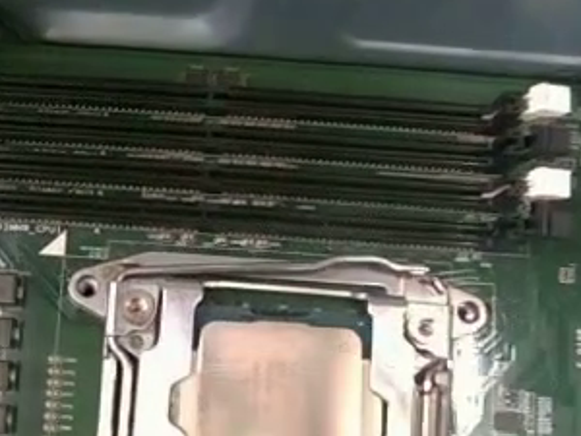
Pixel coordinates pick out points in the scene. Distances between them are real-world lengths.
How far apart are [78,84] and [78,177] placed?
0.02m

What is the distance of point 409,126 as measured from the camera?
206 mm

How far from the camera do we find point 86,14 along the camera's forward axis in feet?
0.64

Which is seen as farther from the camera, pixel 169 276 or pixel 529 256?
pixel 529 256

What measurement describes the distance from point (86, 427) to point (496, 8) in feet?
0.44

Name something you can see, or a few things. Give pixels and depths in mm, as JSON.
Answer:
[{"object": "cpu", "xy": [279, 423], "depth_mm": 176}, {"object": "cover", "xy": [427, 415], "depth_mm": 185}]

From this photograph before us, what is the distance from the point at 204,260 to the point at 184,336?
0.068 ft

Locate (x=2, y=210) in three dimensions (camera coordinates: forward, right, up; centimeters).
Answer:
(18.0, -7.0, 0.2)

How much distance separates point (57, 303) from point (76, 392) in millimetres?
22

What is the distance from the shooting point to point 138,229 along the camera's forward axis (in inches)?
7.44

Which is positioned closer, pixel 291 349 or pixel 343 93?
pixel 291 349

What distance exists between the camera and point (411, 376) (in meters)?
0.18

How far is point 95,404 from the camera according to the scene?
0.18 metres

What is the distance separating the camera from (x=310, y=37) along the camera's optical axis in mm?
200

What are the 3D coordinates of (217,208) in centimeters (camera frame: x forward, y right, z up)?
(19.1, -1.8, 0.2)

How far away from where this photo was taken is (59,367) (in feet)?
0.58

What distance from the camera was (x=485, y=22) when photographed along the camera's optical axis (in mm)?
195
